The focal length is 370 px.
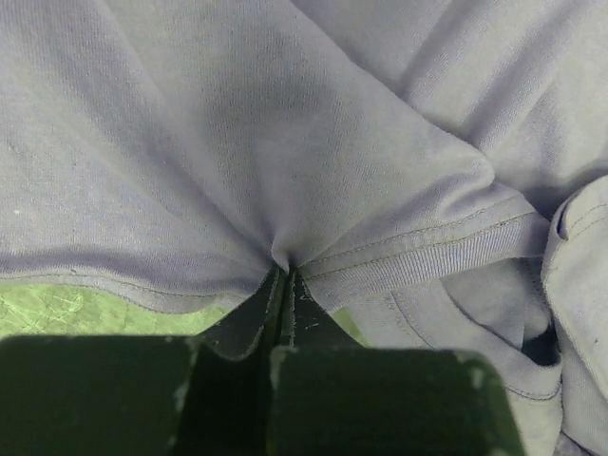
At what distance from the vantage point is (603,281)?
0.523ft

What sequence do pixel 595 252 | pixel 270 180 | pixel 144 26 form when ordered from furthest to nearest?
pixel 595 252 → pixel 270 180 → pixel 144 26

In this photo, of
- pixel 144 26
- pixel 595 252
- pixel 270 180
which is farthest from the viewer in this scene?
pixel 595 252

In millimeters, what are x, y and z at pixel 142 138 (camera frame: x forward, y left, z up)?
(124, 54, 31)

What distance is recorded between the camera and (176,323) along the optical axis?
158 mm

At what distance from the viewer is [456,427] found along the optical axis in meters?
0.029

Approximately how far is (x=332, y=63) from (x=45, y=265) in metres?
0.123

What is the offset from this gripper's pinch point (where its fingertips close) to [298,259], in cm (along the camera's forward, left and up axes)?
(-0.7, -0.4, 0.6)

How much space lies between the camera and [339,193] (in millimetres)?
130

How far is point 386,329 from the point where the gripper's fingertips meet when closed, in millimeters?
51

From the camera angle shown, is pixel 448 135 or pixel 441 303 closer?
pixel 448 135

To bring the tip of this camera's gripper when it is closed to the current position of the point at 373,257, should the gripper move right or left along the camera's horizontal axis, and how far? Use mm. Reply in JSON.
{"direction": "right", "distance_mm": 33}

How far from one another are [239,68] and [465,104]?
8.0cm

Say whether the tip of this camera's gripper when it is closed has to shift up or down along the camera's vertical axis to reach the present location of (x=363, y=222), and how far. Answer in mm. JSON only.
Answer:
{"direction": "up", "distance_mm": 21}

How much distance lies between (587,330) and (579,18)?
122 mm

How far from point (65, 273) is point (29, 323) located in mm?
33

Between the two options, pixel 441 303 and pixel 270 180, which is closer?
pixel 270 180

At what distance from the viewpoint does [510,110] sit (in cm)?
13.1

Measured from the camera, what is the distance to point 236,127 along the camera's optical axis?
126mm

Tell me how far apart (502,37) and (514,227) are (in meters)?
0.067

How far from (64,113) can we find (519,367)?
20.5 centimetres

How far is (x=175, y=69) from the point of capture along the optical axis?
116 mm

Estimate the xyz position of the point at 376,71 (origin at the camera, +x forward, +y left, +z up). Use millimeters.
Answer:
(126, -25, 54)

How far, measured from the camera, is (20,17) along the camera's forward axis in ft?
0.335

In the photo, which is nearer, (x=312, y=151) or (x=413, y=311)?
(x=312, y=151)

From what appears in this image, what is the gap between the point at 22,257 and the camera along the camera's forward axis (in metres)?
0.132

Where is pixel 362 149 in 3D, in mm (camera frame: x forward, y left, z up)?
(125, -20, 27)
